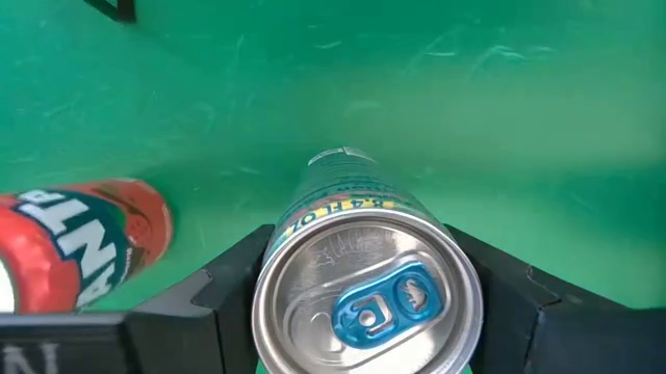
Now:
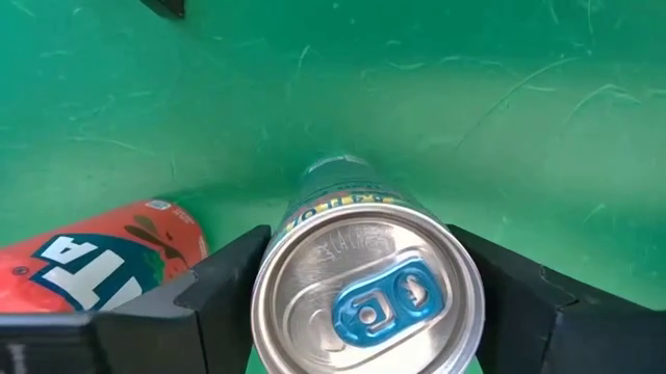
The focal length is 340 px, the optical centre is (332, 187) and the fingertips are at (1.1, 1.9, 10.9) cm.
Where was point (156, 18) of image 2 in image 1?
[112, 23]
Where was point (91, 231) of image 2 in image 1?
[65, 195]
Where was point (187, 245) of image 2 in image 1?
[151, 208]
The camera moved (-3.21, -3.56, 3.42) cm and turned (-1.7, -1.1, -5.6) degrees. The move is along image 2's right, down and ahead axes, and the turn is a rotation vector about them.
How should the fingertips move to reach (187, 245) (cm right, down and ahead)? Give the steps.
Match in image 1: (151, 208)
Lens distortion: small
With the camera's turn undone = (151, 208) rotated by (1.7, 1.1, 5.6) degrees = (159, 180)
Shift in y = 180 - 245 = -65 px
Pixels from centre = 180 - 187 = -7 px
Depth = (focal length * move down - pixels from centre * move ahead) / shift = (340 * (-3.56) - (-7) * 3.42) / (-65) = (-1210.4 - (-23.94)) / (-65) = -1186.46 / (-65) = 18.3 cm
Right of the camera = (x - centre x) * depth / focal length = (187 - 332) * 18.3 / 340 = -7.8 cm
Down from the camera = (y - centre y) * depth / focal length = (245 - 187) * 18.3 / 340 = 3.1 cm
Offset = (right, down, depth) - fingertips = (-7.8, 3.1, 18.3) - (1.1, 1.9, 10.9) = (-8.9, 1.2, 7.4) cm
If I closed now, would that point be between the fingertips? no
